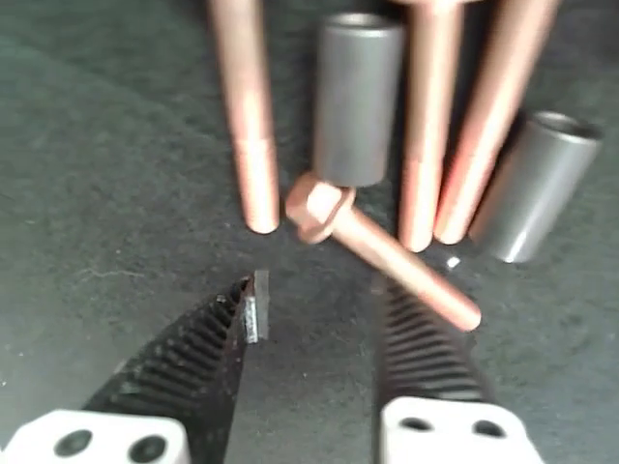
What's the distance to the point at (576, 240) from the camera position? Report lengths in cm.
~12.4 cm
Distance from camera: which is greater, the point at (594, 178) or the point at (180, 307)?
the point at (180, 307)
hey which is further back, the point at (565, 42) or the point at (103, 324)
the point at (103, 324)
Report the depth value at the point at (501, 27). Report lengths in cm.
~9.1 cm
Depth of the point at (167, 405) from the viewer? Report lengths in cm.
~8.0 cm
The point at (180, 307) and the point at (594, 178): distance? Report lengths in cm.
~12.8 cm
